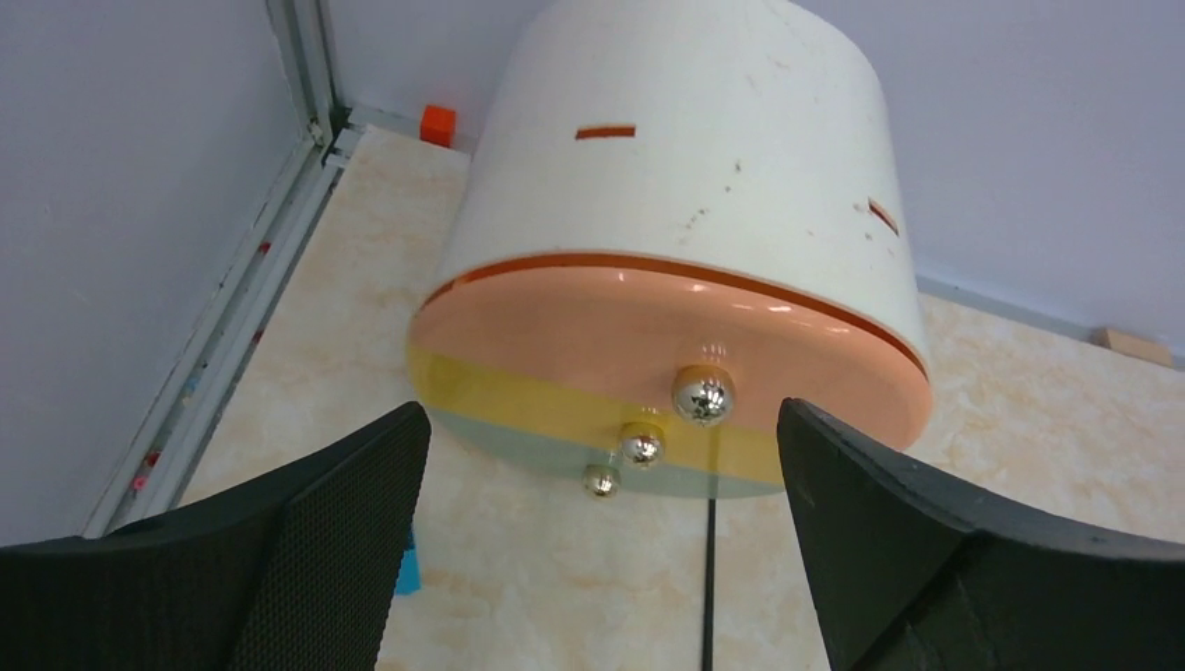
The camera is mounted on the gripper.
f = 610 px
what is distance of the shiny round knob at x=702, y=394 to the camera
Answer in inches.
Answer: 8.3 inches
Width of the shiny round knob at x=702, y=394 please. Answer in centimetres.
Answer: 2.2 centimetres
